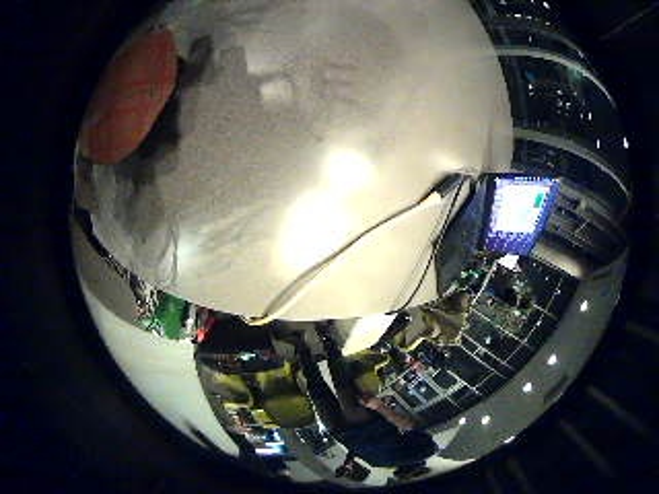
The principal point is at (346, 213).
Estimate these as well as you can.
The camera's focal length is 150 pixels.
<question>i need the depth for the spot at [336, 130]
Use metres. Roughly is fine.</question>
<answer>About 0.11 meters.</answer>
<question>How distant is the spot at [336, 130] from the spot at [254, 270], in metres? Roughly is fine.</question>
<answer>About 0.14 meters.</answer>
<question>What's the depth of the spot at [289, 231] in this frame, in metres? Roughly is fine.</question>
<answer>About 0.12 meters.</answer>
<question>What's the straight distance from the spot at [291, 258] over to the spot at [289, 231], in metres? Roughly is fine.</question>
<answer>About 0.03 meters.</answer>
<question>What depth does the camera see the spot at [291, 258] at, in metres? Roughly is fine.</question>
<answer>About 0.13 meters.</answer>
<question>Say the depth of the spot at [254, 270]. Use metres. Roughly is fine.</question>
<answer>About 0.11 meters.</answer>
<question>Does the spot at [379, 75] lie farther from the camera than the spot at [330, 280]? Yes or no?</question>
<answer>No.</answer>
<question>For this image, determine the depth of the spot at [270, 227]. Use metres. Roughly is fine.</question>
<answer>About 0.11 meters.</answer>
